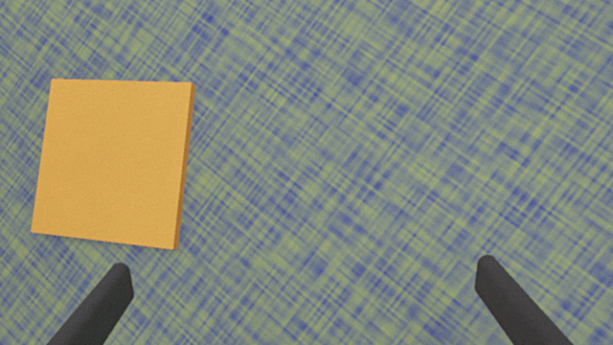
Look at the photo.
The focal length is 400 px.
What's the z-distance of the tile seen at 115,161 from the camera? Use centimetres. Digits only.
21.1
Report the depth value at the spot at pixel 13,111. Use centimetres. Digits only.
23.3
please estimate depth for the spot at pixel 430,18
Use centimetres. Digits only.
18.9
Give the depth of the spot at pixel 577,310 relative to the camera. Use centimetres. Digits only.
16.6
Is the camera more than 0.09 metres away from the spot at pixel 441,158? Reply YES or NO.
YES
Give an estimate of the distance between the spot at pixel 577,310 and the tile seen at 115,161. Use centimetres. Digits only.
22.7
